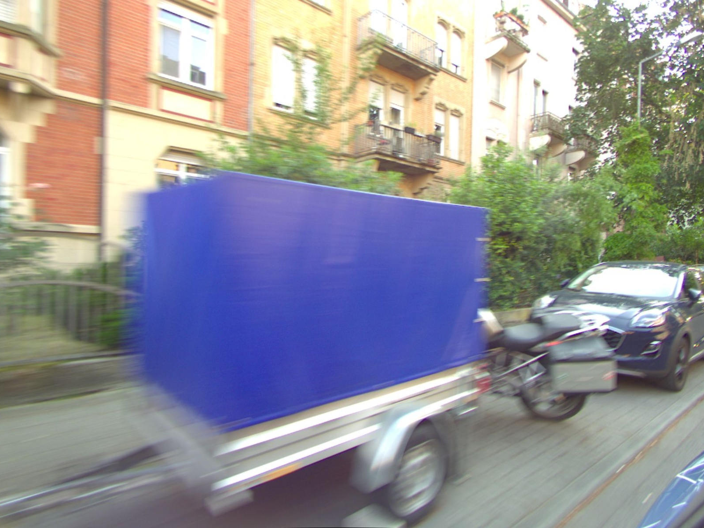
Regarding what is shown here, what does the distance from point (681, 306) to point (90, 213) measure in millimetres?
10734

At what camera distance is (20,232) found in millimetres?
3981

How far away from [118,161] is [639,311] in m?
10.2

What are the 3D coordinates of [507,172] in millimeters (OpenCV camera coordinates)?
(3452, -1958, 9761)

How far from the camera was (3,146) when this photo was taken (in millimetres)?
8908

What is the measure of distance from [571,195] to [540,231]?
2.07m

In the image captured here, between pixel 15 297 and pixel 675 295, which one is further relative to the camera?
pixel 675 295

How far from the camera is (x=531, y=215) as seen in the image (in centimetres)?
942

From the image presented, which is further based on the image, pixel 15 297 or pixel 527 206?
pixel 527 206

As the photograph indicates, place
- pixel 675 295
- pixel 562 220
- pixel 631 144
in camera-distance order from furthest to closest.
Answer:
pixel 631 144 > pixel 562 220 > pixel 675 295

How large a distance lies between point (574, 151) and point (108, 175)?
2435cm

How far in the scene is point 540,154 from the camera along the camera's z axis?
2403 centimetres

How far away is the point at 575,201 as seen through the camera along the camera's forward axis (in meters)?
12.3

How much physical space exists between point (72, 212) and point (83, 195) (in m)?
0.43

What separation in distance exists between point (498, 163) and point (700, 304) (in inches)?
205

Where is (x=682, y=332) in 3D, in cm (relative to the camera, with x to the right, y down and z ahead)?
(383, 76, 519)

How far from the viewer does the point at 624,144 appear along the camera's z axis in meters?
15.7

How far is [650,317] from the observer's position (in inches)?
210

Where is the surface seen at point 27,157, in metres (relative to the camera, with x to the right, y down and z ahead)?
(-6.63, -2.09, 8.72)

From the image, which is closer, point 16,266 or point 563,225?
point 16,266

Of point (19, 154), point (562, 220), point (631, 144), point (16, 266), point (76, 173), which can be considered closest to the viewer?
point (16, 266)

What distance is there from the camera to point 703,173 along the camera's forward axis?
1731cm

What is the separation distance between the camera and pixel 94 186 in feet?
31.3
